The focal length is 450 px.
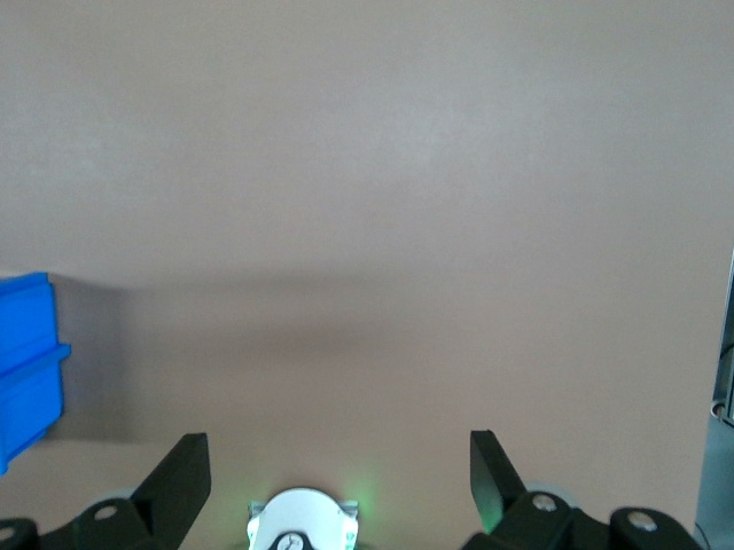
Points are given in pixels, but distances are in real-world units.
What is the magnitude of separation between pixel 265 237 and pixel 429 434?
0.416 metres

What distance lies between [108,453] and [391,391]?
0.493 m

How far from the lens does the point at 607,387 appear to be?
71.5 centimetres

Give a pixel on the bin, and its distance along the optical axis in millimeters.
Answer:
(25, 367), 618 millimeters

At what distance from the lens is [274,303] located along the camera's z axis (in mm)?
692

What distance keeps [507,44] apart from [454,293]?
1.195ft

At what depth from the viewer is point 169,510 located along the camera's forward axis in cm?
12.0

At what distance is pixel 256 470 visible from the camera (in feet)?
2.462

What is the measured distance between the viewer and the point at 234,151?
0.647m

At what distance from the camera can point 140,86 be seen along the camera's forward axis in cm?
63.1

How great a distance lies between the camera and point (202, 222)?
0.669 meters

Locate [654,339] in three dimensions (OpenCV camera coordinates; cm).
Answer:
(45.1, 10.0, 69.8)

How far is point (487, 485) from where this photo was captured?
126 millimetres

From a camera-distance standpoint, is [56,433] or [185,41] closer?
[185,41]

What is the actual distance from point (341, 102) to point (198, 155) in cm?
22.2

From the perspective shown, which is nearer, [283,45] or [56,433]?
[283,45]

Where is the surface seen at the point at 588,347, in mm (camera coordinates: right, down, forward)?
(348, 113, 702)

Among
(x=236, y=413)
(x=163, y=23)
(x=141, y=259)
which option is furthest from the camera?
(x=236, y=413)
